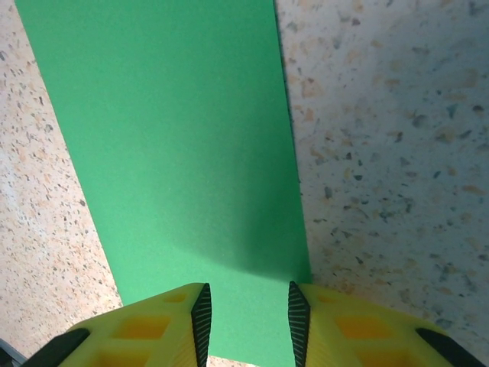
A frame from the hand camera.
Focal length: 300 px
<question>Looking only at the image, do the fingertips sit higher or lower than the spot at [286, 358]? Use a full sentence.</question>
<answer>In the image, the fingertips appear higher than the spot at [286, 358].</answer>
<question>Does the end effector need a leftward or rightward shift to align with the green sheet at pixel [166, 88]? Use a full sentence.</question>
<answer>The green sheet at pixel [166, 88] is positioned to the gripper's left.</answer>
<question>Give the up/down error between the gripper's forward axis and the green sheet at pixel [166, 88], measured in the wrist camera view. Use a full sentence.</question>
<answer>In the gripper frame, the vertical correction needed to align with the green sheet at pixel [166, 88] is 2.3 in up.</answer>
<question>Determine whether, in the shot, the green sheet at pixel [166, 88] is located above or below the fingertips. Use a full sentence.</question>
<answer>In the shot, the green sheet at pixel [166, 88] is above the fingertips.</answer>
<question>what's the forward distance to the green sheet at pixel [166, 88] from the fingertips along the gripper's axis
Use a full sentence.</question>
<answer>The approach depth from the fingertips to the green sheet at pixel [166, 88] is about 1.2 in.</answer>
